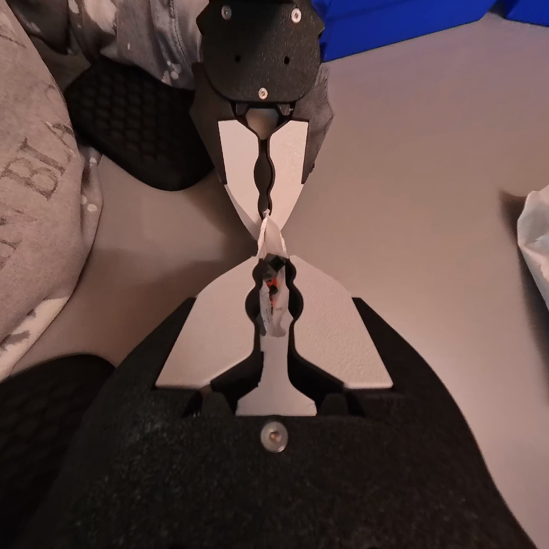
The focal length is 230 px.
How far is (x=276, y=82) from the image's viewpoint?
0.479 feet

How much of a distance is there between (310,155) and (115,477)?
0.606 feet

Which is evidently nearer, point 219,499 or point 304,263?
point 219,499

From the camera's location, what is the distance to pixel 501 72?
0.321m

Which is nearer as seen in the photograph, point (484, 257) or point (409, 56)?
point (484, 257)

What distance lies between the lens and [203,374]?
66 mm

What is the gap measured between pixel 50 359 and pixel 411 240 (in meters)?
0.373

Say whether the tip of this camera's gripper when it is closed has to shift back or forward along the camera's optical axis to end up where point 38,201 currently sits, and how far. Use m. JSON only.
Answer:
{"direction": "forward", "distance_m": 0.033}

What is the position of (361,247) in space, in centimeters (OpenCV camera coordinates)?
(9.5, -3.0, 25.0)

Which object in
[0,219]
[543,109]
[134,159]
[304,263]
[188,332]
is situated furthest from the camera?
[543,109]

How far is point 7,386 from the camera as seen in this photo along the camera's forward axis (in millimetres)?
182

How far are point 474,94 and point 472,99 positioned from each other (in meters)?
0.010

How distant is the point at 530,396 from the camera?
22.8 centimetres

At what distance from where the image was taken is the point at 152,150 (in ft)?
0.772

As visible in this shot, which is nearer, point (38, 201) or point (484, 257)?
point (38, 201)

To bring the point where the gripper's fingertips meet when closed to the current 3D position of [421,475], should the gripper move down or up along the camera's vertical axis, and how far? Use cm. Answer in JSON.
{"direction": "down", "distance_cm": 4.7}

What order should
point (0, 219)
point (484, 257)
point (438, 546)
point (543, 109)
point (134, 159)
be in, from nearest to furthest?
point (438, 546) < point (0, 219) < point (134, 159) < point (484, 257) < point (543, 109)

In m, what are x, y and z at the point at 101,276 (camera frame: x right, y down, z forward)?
(-0.168, 0.002, 0.224)

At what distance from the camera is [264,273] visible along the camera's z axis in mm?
165

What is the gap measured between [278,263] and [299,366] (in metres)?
0.100

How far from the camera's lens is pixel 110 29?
23.0 centimetres

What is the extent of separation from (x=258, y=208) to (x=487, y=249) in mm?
266

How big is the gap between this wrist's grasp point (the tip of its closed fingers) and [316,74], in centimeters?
12.1

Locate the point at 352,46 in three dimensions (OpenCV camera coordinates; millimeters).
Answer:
(100, -292, 295)

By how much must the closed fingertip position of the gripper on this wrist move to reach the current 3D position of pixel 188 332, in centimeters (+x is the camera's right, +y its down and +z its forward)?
(-3.0, 2.8, -6.5)

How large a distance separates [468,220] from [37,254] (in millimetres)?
422

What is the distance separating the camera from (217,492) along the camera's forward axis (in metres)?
0.042
